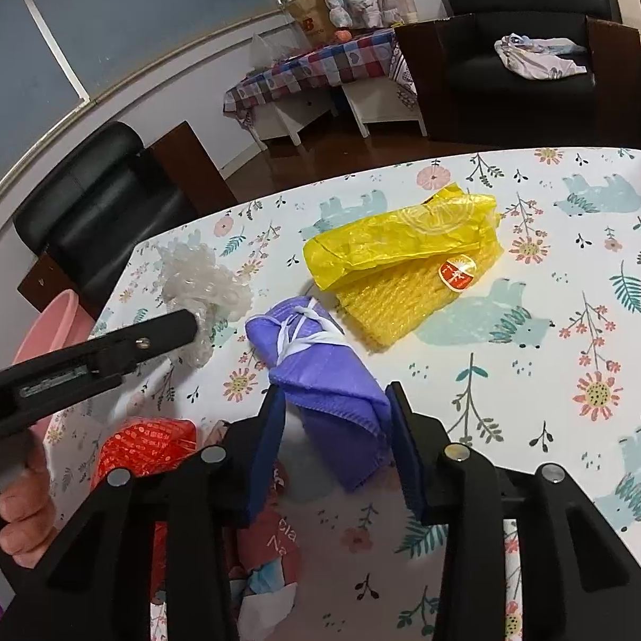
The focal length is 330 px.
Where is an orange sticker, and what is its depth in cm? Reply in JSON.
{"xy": [458, 271], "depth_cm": 14.1}
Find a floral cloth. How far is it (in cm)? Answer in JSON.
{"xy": [594, 354], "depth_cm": 10.3}
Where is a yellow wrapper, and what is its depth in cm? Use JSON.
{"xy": [452, 223], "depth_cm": 13.4}
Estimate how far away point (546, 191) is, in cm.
16.4
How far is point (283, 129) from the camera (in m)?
1.814
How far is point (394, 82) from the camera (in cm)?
110.5
